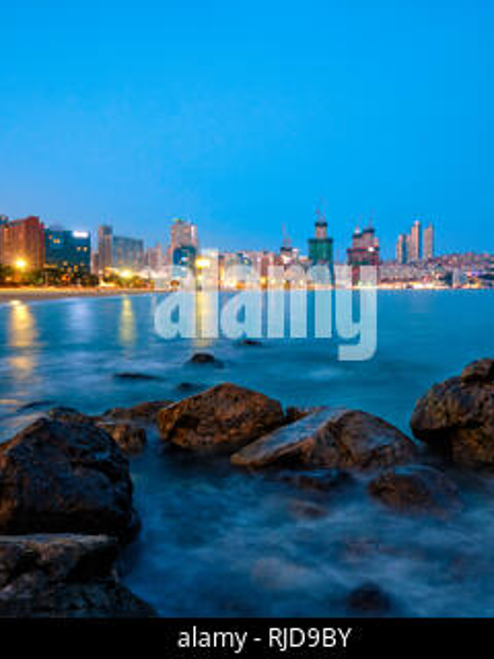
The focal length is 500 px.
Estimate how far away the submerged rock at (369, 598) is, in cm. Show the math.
Opposite edges: (345, 600), (392, 600)
True span ≈ 40.8 cm
Span in pixels = 392 - 345 = 47 px
Depth = focal length × true span / span in pixels = 500 × 40.8 / 47 = 434.0 cm
